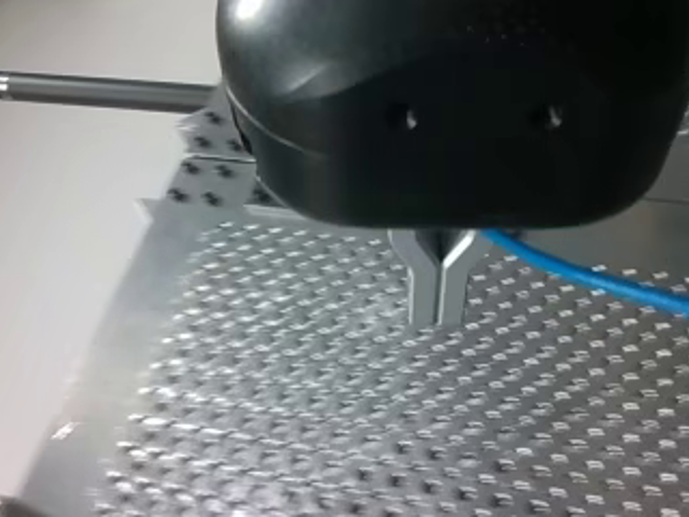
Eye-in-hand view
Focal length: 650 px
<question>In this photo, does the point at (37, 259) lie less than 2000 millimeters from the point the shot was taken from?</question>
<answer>yep</answer>
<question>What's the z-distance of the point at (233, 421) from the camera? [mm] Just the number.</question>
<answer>423</answer>
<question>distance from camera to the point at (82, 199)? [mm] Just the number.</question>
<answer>1350</answer>
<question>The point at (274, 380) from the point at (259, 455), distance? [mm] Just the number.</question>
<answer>51</answer>
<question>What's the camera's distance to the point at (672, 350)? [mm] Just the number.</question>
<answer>400</answer>
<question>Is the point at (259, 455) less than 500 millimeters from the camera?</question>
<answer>yep</answer>
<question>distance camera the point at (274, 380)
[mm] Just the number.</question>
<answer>435</answer>
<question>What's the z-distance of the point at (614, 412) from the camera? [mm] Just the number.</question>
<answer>383</answer>
